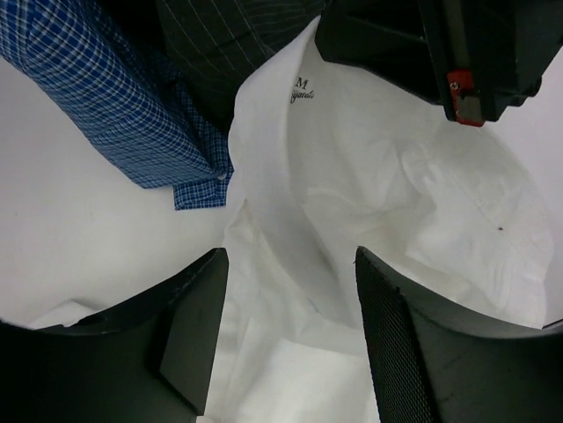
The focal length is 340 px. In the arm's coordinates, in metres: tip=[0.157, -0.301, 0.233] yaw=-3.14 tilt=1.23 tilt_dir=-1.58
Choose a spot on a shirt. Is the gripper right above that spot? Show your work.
Shirt: at (118, 88)
Where the gripper would land: (285, 304)
Error right in the picture ≈ -0.104 m
Error up in the picture ≈ 0.109 m
Picture right, in the arm's axes = (cos(yaw), sin(yaw)) = (cos(-3.14), sin(-3.14)) = (-1.000, -0.002)
Picture up, in the arm's axes = (-sin(yaw), cos(yaw)) = (0.002, -1.000)
Move = error right × picture right + error up × picture up = -0.104 × (-1.000, -0.002) + 0.109 × (0.002, -1.000) = (0.104, -0.109) m
Target = tip + move = (0.157, -0.301) + (0.104, -0.109) = (0.261, -0.410) m
Length of the move = √(0.104² + (-0.109)²) = 0.151 m
Lined up (within 0.02 m)? 0.151 ≥ 0.02, so no
